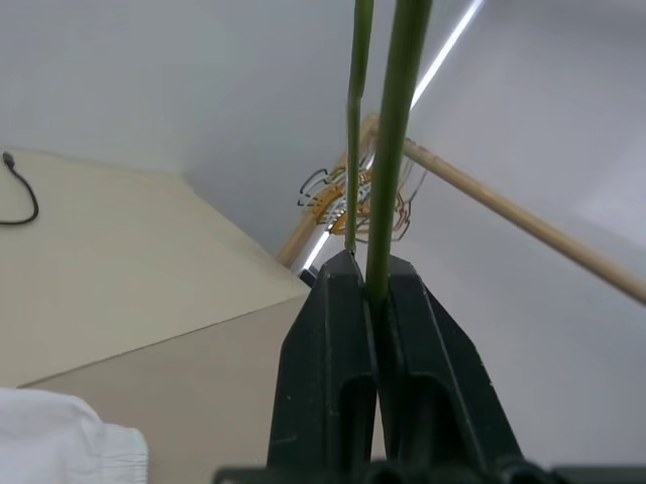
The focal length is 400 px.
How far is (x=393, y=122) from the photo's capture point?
6.2cm

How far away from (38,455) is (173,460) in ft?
0.284

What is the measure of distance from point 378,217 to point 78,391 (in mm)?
313

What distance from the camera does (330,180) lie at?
0.697 metres

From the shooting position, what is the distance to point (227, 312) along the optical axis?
51.9 cm

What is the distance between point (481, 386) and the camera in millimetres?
62

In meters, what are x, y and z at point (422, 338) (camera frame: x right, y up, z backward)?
(0.016, -0.016, -0.065)

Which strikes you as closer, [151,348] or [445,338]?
[445,338]

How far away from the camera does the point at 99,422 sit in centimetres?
27.0

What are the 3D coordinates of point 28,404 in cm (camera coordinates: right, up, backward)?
(-18.8, -10.4, -25.0)

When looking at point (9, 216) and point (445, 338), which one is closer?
point (445, 338)

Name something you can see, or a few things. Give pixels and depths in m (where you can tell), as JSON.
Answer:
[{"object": "wire hanger", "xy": [405, 214]}, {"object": "wooden rail", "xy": [525, 227], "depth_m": 0.682}]

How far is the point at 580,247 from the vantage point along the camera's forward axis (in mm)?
666

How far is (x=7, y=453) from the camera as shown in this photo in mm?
220

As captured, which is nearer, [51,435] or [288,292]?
[51,435]

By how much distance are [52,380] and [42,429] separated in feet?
0.174

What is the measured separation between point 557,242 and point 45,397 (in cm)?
72.3

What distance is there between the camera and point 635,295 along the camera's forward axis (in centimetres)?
63.3
